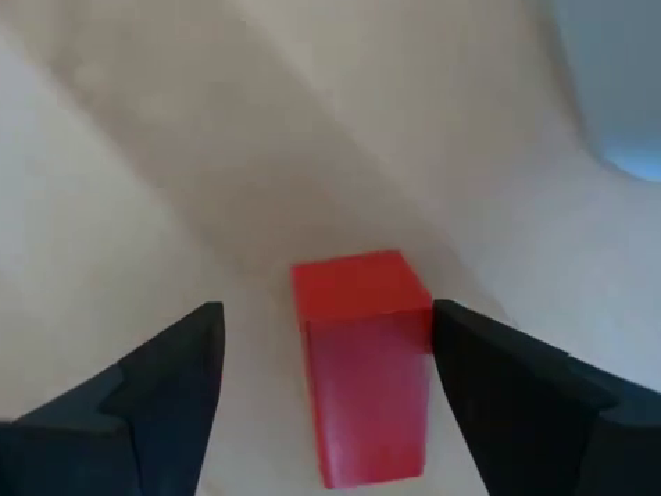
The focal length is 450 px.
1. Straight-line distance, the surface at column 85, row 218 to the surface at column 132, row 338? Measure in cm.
~3 centimeters
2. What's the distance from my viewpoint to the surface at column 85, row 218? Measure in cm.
~11 centimeters
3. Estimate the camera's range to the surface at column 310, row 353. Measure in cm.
~10 centimeters
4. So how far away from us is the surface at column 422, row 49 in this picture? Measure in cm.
~12 centimeters
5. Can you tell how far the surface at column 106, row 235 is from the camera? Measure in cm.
~11 centimeters
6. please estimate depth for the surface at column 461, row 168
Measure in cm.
~12 centimeters
